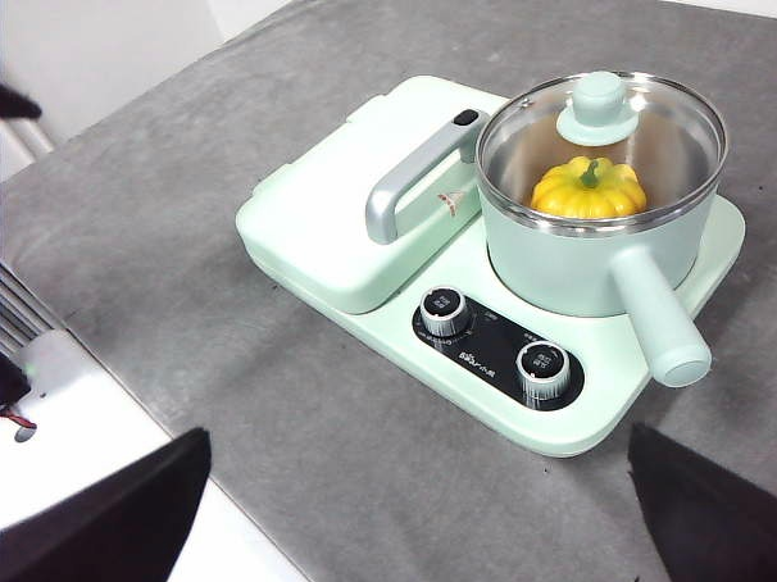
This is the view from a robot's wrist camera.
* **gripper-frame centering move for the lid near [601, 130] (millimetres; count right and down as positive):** (+110, -44)
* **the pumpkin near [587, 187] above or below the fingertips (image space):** above
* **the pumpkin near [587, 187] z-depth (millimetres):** 409
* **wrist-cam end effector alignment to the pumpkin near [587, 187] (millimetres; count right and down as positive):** (+119, -2)
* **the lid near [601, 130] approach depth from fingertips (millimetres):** 263
